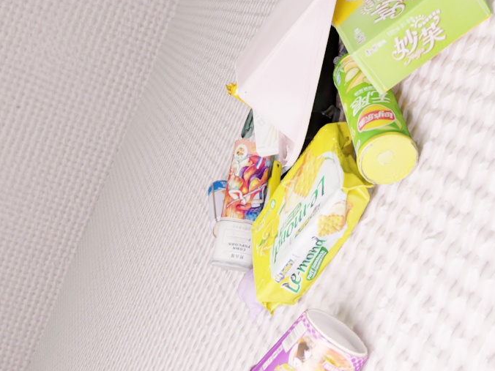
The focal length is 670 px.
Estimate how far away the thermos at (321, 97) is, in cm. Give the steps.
Edge pixels: (333, 26), (304, 151)
Actual size parallel to the image plane ≈ 19.9 cm
Size in pixels = √((333 − 304)² + (151 − 26)²) = 128 px
Distance = focal length × actual size ÷ size in pixels = 670 × 19.9 ÷ 128 = 104.2 cm
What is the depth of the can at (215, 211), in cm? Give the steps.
Edge pixels: (220, 179), (212, 236)
Actual size parallel to the image plane ≈ 10.8 cm
Size in pixels = √((220 − 212)² + (236 − 179)²) = 58 px
Distance = focal length × actual size ÷ size in pixels = 670 × 10.8 ÷ 58 = 124.8 cm
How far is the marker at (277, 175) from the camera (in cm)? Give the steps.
Edge pixels: (278, 160), (270, 194)
Actual size parallel to the image plane ≈ 5.9 cm
Size in pixels = √((278 − 270)² + (194 − 160)²) = 35 px
Distance = focal length × actual size ÷ size in pixels = 670 × 5.9 ÷ 35 = 112.9 cm
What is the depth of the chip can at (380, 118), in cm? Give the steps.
Edge pixels: (344, 51), (388, 184)
Actual size parallel to the image plane ≈ 17.7 cm
Size in pixels = √((388 − 344)² + (184 − 51)²) = 140 px
Distance = focal length × actual size ÷ size in pixels = 670 × 17.7 ÷ 140 = 84.7 cm
